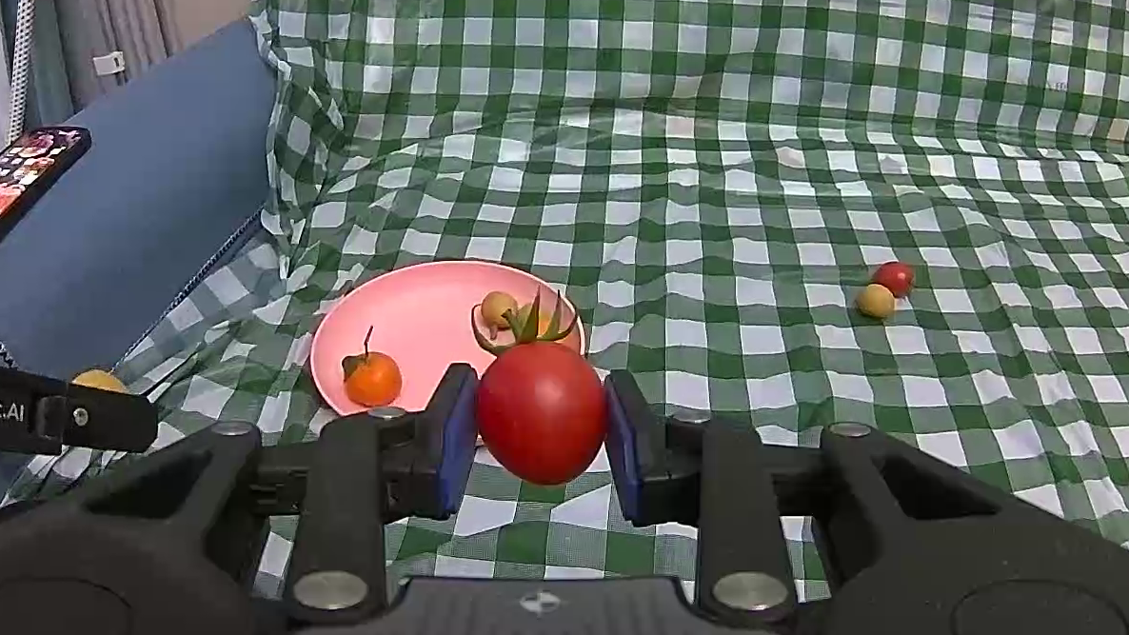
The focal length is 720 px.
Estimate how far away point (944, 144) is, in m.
0.758
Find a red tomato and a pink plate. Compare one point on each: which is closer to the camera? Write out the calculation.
Red tomato: at (542, 420), depth ≈ 12.7 cm
Pink plate: at (420, 308), depth ≈ 57.0 cm
Compare the depths: 12.7 < 57.0
Closer to the camera: red tomato
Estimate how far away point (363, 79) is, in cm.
79.5
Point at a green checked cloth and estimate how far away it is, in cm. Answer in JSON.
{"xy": [695, 46], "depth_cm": 77.1}
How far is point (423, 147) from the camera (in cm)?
79.2
